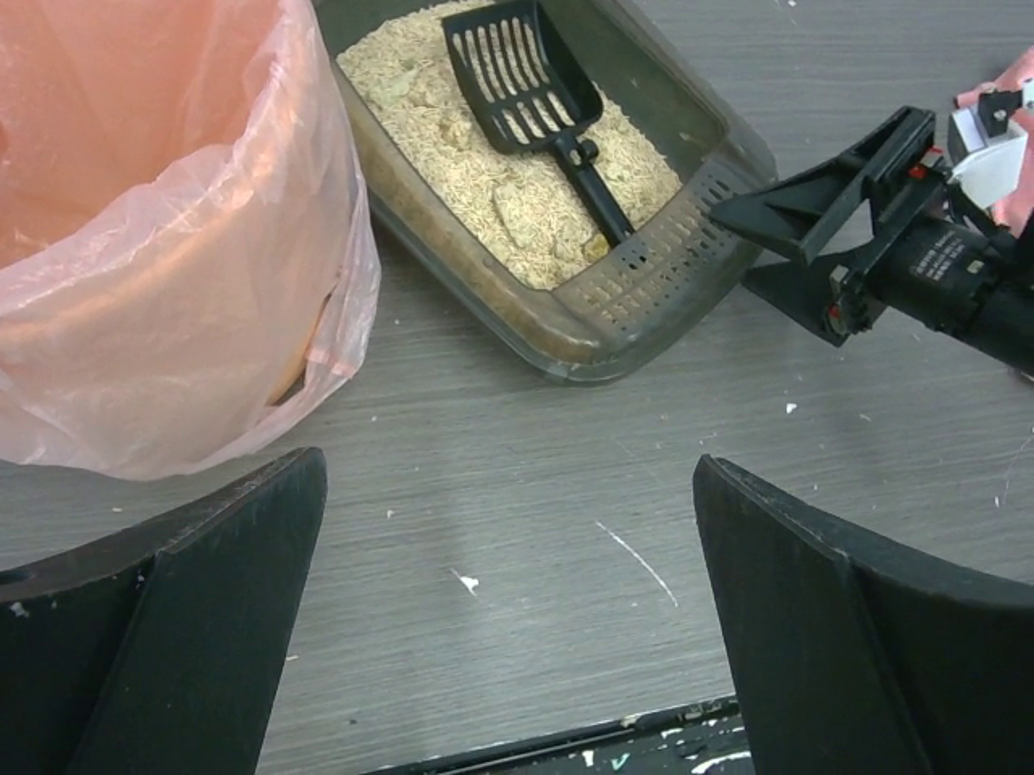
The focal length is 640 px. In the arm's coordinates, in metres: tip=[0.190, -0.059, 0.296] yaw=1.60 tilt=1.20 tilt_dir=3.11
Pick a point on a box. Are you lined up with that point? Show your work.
Box: at (647, 283)
Going straight down, the gripper lands at: (438, 547)
Offset right in the picture ≈ 0.124 m
Offset up in the picture ≈ 0.166 m
Picture right, in the arm's axes = (cos(yaw), sin(yaw)) = (cos(1.60), sin(1.60)) = (-0.029, 1.000)
Picture up, in the arm's axes = (-sin(yaw), cos(yaw)) = (-1.000, -0.029)
Move = offset right × picture right + offset up × picture up = 0.124 × (-0.029, 1.000) + 0.166 × (-1.000, -0.029) = (-0.170, 0.119) m
Goal = tip + move = (0.190, -0.059) + (-0.170, 0.119) = (0.020, 0.060) m
Distance to move = √((-0.170)² + 0.119²) = 0.208 m
Lined up (within 0.02 m)? 0.208 ≥ 0.02, so no
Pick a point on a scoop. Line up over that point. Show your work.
Scoop: at (525, 83)
Going straight down, the gripper lands at: (438, 547)
Offset right in the picture ≈ 0.048 m
Offset up in the picture ≈ 0.351 m
Picture right, in the arm's axes = (cos(yaw), sin(yaw)) = (cos(1.60), sin(1.60)) = (-0.029, 1.000)
Picture up, in the arm's axes = (-sin(yaw), cos(yaw)) = (-1.000, -0.029)
Move = offset right × picture right + offset up × picture up = 0.048 × (-0.029, 1.000) + 0.351 × (-1.000, -0.029) = (-0.352, 0.038) m
Goal = tip + move = (0.190, -0.059) + (-0.352, 0.038) = (-0.162, -0.021) m
Distance to move = √((-0.352)² + 0.038²) = 0.354 m
Lined up before moving (within 0.02 m)? 0.354 ≥ 0.02, so no
